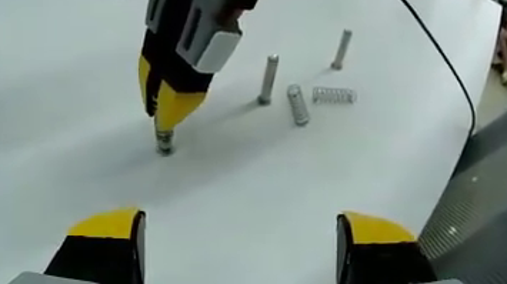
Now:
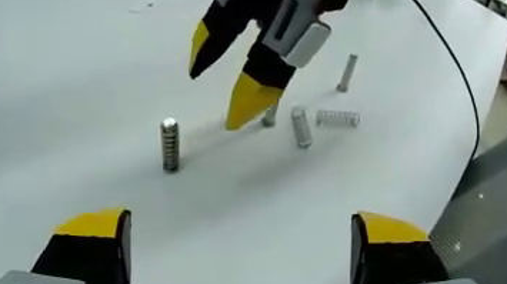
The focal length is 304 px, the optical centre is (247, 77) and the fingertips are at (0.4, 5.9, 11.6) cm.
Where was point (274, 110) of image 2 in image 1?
[269, 90]
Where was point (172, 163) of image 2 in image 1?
[165, 146]
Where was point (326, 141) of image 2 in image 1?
[324, 118]
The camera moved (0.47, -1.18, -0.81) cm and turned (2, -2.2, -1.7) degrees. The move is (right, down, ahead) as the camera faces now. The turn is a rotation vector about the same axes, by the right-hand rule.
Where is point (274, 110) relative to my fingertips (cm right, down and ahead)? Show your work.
Match in image 1: (269, 90)
Lens distortion: small
With the camera's turn undone = (269, 90) rotated by (-2, 2.2, 1.7) degrees = (280, 102)
Parallax in y = 102 - 110 = -8 px, too small to triangulate
Depth ~ 32.9 cm
Right of the camera = (x - centre x) * depth / focal length = (274 - 247) * 32.9 / 304 = 2.9 cm
Down from the camera = (y - centre y) * depth / focal length = (110 - 77) * 32.9 / 304 = 3.6 cm
Offset = (right, down, depth) - fingertips = (2.9, 3.6, 32.9) - (0.4, 5.9, 11.6) = (2.5, -2.3, 21.3) cm
Between the fingers? no
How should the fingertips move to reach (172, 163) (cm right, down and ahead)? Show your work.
Match in image 1: (165, 146)
Lens distortion: too large to triangulate
Depth ~ 26.0 cm
Right of the camera ~ -6.8 cm
Down from the camera ~ 7.8 cm
Offset = (right, down, depth) - fingertips = (-6.8, 7.8, 26.0) - (0.4, 5.9, 11.6) = (-7.2, 1.9, 14.4) cm
Between the fingers? no
